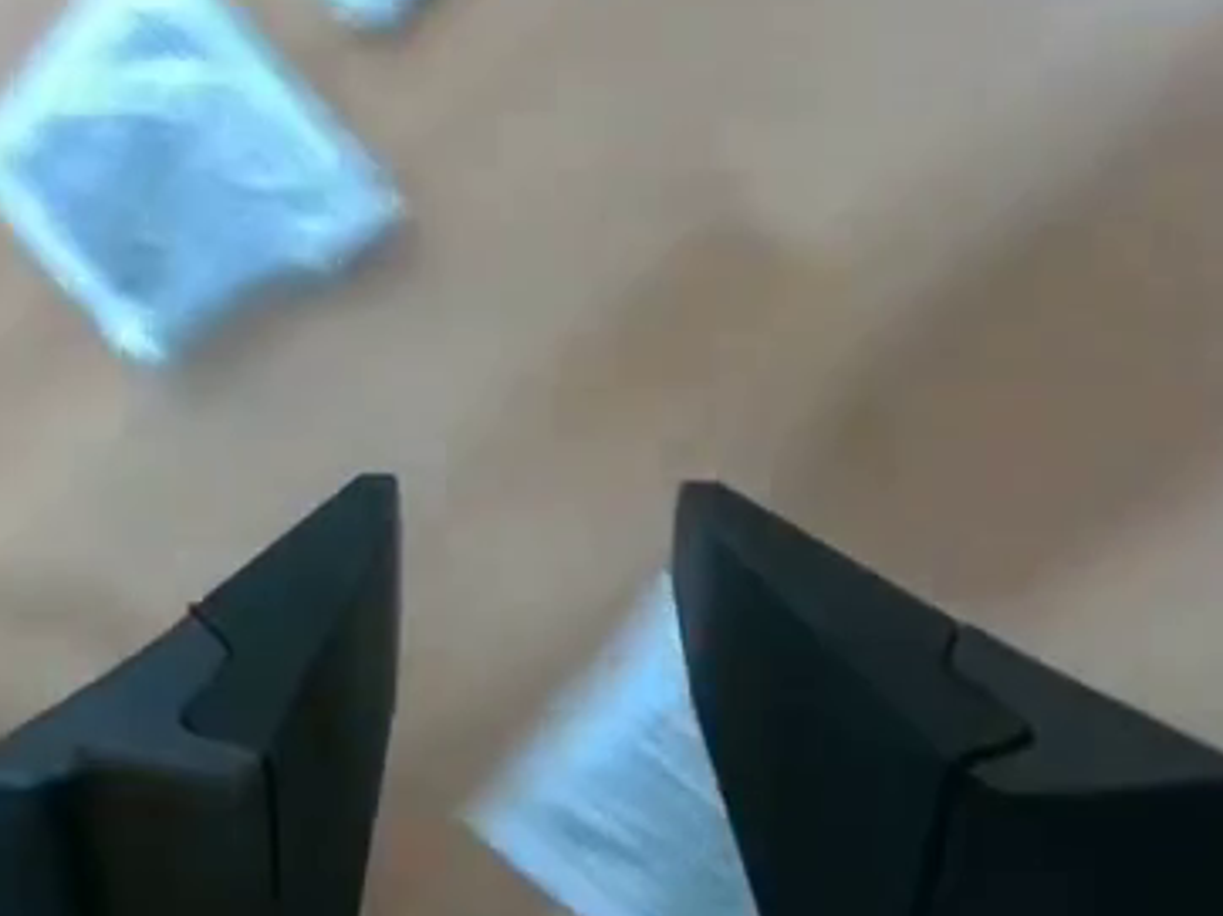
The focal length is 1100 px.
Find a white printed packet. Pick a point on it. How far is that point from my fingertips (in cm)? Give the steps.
Where the fingertips would meet: pixel (554, 546), depth ~ 11.0 cm
White printed packet: pixel (180, 180), depth ~ 16.7 cm
Forward = object depth - fingertip depth = 16.7 - 11.0 = 5.7 cm
Right of the fingertips ~ -5.2 cm
Down from the fingertips ~ -4.6 cm
Straight-line distance = sqrt(forward**2 + right**2 + down**2) = sqrt(5.7**2 + (-5.2)**2 + (-4.6)**2) = 9.0 cm
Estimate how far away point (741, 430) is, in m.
0.156
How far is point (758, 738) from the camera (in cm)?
8.6
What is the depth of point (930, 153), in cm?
14.3
